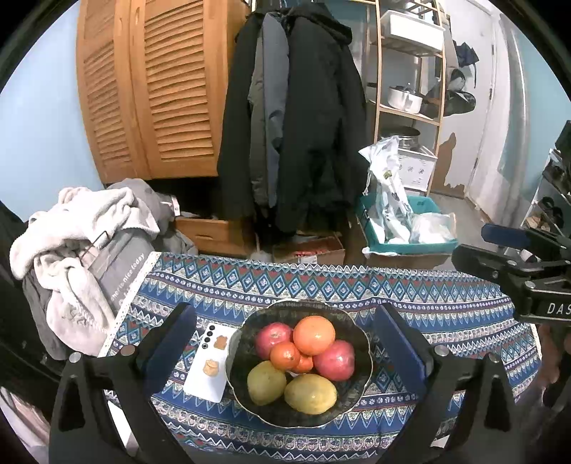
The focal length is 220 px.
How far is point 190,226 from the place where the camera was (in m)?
0.92

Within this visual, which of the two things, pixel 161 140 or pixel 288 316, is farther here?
pixel 161 140

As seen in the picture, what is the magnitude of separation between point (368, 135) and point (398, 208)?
25.4cm

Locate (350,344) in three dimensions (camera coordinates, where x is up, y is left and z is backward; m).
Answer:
(-0.169, -0.108, -0.318)

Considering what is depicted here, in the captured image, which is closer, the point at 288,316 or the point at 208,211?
the point at 288,316

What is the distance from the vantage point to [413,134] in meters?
0.76

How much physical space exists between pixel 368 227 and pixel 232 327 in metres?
0.49

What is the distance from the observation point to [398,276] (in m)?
0.47

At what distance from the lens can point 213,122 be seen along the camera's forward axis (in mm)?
604

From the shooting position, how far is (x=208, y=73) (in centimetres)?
49.1

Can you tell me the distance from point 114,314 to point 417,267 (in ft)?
3.00

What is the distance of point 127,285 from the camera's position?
1.452 feet

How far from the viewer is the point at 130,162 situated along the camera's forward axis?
72.1 centimetres

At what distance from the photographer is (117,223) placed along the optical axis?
0.40 metres

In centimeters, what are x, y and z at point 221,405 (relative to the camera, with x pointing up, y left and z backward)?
(-27.4, 10.5, -27.8)

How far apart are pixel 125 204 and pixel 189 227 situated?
0.46m

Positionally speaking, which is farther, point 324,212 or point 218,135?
point 324,212

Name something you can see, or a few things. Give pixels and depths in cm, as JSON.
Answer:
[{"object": "teal bin", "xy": [410, 228], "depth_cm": 65.4}, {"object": "dark scalloped bowl", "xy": [360, 384], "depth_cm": 27.9}, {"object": "patterned tablecloth", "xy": [446, 303], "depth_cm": 41.6}, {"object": "white phone", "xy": [211, 361], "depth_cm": 34.4}]
